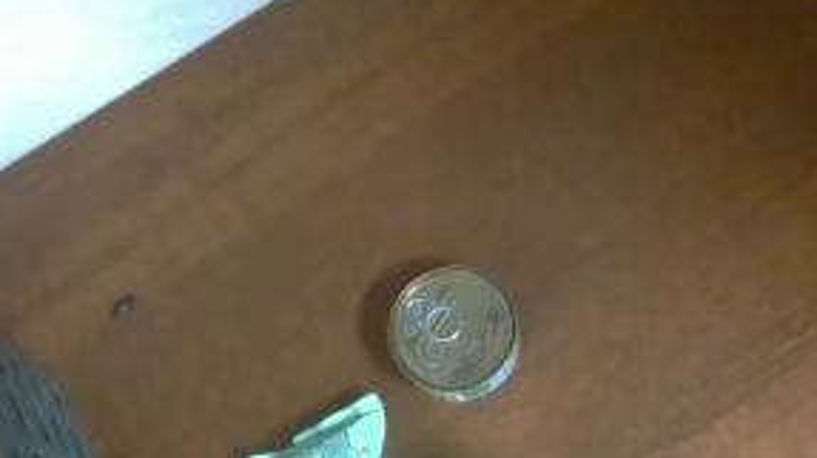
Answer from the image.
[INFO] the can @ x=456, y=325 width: 0.077 m
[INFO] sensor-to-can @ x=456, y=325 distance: 0.539 m
